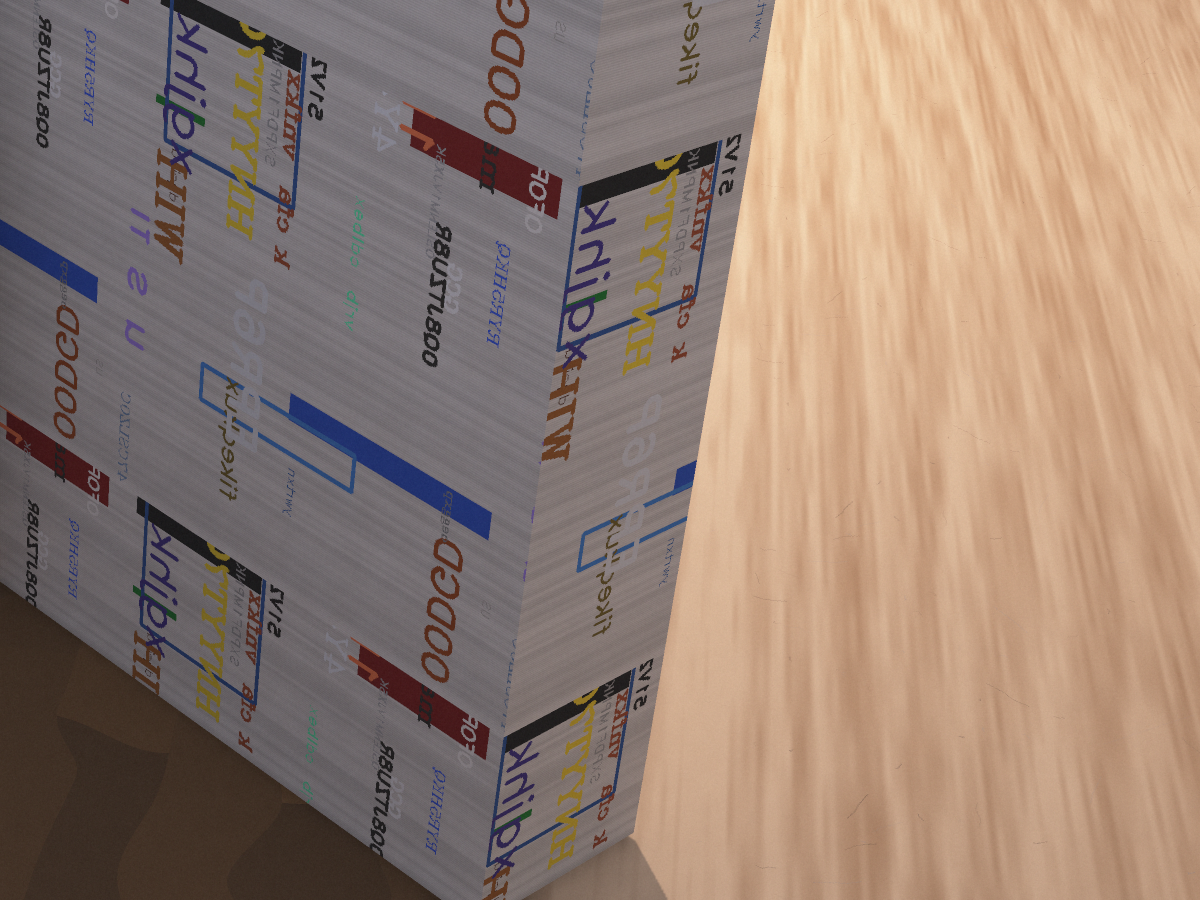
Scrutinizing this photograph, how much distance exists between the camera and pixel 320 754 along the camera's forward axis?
0.629 m

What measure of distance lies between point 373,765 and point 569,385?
0.413 ft

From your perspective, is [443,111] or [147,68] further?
[147,68]

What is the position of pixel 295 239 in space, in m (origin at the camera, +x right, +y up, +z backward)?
(-0.068, 0.047, -0.577)

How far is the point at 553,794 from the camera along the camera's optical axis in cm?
60.7

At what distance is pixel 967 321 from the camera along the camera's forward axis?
0.933 m

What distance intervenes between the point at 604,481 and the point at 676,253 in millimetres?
54

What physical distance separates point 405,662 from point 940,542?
24.8 cm

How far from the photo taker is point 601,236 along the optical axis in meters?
0.526

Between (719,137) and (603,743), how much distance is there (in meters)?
0.156

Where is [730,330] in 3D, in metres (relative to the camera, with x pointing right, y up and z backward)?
(0.046, 0.042, -0.901)

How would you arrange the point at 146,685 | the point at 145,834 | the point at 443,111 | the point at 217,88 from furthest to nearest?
the point at 146,685, the point at 145,834, the point at 217,88, the point at 443,111

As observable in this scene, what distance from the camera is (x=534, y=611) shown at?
567 millimetres

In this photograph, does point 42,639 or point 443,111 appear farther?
point 42,639

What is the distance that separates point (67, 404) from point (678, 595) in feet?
0.623

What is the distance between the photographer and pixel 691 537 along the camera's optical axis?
776 mm

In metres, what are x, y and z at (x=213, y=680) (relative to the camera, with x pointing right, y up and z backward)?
(-0.098, -0.058, -0.650)

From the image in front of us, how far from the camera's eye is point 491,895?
605 mm

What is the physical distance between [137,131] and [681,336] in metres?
0.142

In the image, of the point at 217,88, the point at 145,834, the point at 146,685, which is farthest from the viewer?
the point at 146,685

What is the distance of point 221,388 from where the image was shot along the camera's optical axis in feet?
2.008

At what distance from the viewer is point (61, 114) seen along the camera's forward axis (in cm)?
62.3
